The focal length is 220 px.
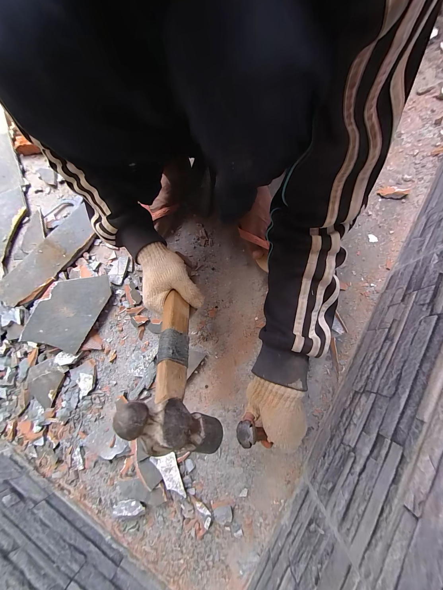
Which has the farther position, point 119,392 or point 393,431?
point 119,392

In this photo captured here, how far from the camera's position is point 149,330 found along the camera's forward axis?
470 millimetres

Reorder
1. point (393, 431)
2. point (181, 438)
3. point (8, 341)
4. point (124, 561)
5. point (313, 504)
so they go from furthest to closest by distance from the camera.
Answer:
point (8, 341), point (124, 561), point (313, 504), point (393, 431), point (181, 438)

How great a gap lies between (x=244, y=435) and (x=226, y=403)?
6.37 inches

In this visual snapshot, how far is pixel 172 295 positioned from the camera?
0.313m

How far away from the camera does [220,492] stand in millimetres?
381

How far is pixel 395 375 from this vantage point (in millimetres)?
282

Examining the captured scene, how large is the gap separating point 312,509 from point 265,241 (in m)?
0.428

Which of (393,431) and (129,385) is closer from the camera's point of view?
(393,431)

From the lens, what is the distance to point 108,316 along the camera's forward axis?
0.483m

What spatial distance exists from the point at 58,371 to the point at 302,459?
0.485 metres

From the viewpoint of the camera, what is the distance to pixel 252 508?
14.65 inches

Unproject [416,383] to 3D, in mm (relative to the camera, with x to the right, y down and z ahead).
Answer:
(219, 99, 249)

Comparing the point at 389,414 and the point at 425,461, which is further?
the point at 389,414

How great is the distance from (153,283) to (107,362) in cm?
25.4

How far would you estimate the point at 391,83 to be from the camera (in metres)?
0.165

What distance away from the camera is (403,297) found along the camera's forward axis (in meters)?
0.355

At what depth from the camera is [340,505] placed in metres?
0.254

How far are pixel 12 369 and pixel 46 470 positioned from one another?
0.204m

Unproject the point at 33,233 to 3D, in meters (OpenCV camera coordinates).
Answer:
(-0.443, -0.145, 0.523)

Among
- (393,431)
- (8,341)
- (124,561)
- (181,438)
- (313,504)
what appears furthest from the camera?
(8,341)

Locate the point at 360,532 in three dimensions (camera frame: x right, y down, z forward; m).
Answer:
(0.136, 0.232, 0.216)

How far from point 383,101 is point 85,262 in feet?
1.835
